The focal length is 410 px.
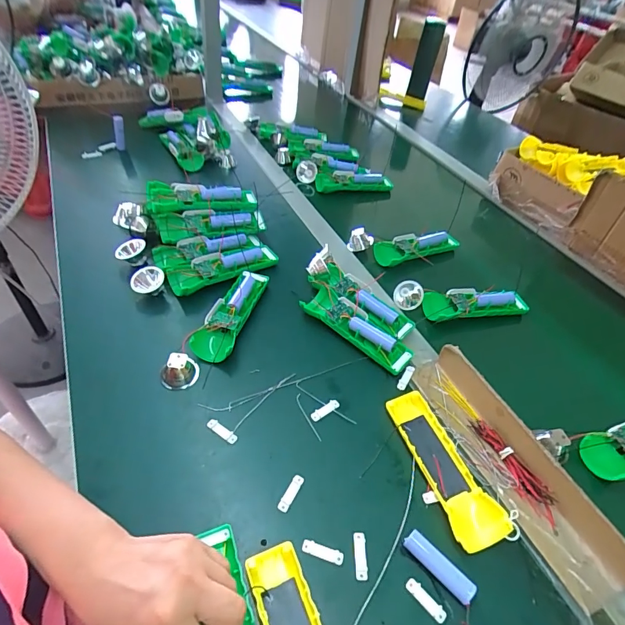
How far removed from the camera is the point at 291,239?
701mm

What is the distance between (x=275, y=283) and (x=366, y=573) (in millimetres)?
394

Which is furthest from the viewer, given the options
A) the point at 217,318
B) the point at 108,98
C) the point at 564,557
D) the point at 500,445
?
the point at 108,98

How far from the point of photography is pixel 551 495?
1.341 feet

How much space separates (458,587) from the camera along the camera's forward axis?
0.349 meters

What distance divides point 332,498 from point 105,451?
246 millimetres

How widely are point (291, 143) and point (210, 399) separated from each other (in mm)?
757

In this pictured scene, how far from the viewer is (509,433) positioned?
0.450 m

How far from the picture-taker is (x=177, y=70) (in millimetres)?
1146

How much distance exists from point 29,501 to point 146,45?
4.110ft

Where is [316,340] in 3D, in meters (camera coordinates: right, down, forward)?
(0.006, 0.038, 0.554)

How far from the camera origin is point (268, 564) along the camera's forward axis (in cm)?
35.0

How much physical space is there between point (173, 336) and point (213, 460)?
0.205 m

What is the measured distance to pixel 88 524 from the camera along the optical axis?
11.66 inches

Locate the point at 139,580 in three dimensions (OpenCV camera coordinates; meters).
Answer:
(-0.111, 0.172, 0.260)

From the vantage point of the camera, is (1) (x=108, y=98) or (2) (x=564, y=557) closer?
(2) (x=564, y=557)

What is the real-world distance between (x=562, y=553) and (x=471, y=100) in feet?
5.668

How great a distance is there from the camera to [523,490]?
0.418 metres

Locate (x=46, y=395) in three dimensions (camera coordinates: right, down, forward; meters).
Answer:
(-0.856, 0.268, 1.306)

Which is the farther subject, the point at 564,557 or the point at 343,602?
the point at 564,557

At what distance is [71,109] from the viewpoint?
3.188 feet

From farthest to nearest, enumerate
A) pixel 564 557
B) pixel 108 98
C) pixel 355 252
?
pixel 108 98
pixel 355 252
pixel 564 557

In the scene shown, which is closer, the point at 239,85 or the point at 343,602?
the point at 343,602
